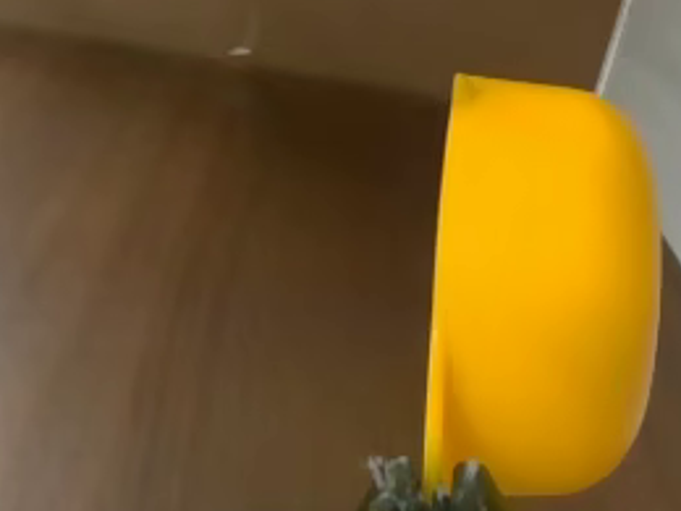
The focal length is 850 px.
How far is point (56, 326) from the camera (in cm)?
51.8
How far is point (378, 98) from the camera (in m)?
0.960
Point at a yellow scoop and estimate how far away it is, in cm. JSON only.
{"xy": [543, 321], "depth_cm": 10.6}
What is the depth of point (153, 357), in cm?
51.1
